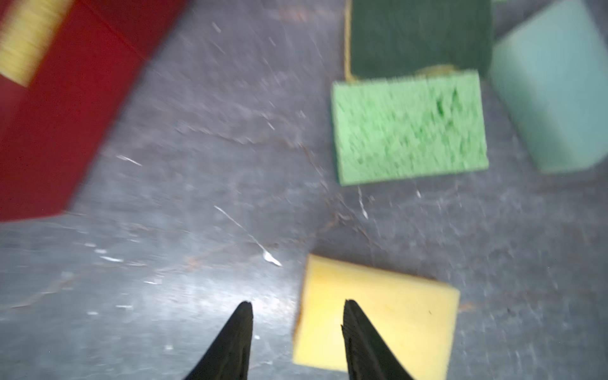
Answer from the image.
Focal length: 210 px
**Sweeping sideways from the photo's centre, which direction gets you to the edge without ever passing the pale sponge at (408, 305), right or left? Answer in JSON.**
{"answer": "left"}

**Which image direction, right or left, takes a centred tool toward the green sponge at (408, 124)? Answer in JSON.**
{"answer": "right"}

